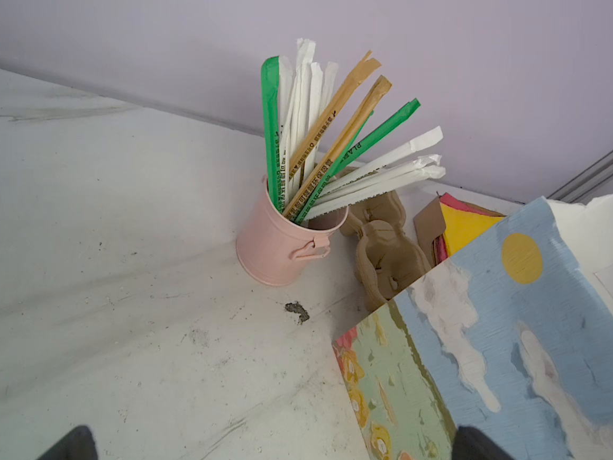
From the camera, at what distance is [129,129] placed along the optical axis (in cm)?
46.4

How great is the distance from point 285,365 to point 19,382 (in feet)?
0.797

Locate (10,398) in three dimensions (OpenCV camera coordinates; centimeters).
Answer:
(-24.3, 12.9, 26.9)

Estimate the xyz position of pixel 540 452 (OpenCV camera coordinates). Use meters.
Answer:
(0.143, 0.129, 0.228)

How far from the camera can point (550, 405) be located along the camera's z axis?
222mm

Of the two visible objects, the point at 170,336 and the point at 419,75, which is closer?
the point at 170,336

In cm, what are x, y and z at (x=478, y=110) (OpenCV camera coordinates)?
(28.0, -18.2, 62.1)

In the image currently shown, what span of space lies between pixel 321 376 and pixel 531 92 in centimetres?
53.1

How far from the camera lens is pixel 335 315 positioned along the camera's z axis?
0.447 meters

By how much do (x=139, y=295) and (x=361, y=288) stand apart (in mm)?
279

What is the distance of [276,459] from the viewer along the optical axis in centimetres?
33.2

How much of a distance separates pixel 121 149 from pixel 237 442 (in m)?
0.352

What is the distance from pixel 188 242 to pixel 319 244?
16.1 centimetres

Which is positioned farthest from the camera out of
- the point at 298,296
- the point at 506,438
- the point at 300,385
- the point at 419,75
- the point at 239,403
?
the point at 419,75

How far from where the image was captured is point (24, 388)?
277 mm

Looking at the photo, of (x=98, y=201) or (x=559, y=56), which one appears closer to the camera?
(x=98, y=201)

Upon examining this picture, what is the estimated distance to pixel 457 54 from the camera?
536 millimetres

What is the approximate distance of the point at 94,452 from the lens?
8.9 cm

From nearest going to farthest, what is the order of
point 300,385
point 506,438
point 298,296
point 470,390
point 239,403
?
1. point 506,438
2. point 470,390
3. point 239,403
4. point 300,385
5. point 298,296

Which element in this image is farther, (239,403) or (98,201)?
(98,201)

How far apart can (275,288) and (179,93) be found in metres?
0.312

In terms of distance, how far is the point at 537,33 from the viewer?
526 mm

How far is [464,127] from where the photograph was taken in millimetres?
645
